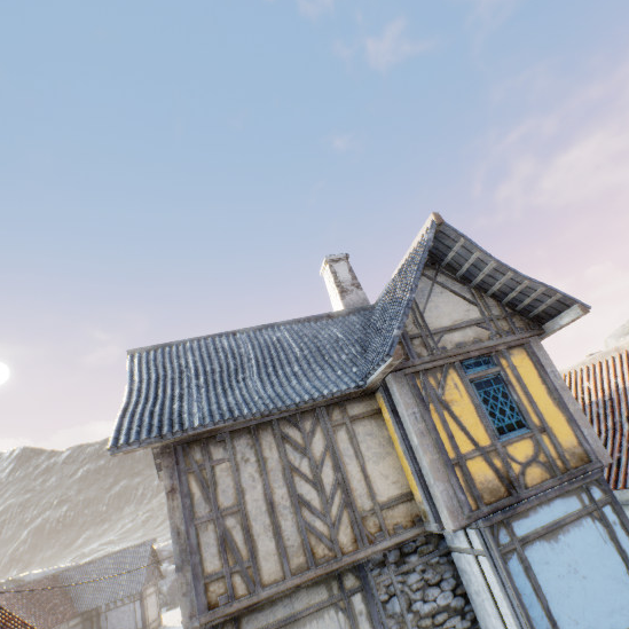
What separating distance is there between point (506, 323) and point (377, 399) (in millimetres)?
3665

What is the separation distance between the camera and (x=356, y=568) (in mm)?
6940

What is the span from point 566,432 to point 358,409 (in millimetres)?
4423

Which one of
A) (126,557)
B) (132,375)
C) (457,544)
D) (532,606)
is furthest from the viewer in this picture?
(126,557)

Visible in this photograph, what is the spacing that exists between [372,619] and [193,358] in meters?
6.74

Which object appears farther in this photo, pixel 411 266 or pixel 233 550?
pixel 411 266

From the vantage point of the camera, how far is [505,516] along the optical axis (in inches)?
252

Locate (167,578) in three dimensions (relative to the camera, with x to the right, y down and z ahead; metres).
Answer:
(-15.23, 27.56, 37.16)

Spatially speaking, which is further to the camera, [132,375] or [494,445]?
[132,375]

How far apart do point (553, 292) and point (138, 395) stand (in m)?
9.39

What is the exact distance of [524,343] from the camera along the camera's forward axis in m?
8.51

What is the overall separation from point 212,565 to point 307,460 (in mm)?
2390

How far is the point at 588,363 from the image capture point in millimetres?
10970

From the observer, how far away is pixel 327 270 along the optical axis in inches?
510

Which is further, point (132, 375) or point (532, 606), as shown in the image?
point (132, 375)

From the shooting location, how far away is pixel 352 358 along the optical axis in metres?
9.11

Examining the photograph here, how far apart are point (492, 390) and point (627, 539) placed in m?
3.48

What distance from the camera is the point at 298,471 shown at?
7077 millimetres

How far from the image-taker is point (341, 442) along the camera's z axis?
7537mm

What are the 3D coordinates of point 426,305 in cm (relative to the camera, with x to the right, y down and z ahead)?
(261, -17, 849)

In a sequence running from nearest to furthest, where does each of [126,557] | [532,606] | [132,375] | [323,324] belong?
1. [532,606]
2. [132,375]
3. [323,324]
4. [126,557]

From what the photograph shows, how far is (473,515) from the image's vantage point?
6387mm

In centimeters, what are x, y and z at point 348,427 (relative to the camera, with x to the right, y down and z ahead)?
(73, 245, 768)
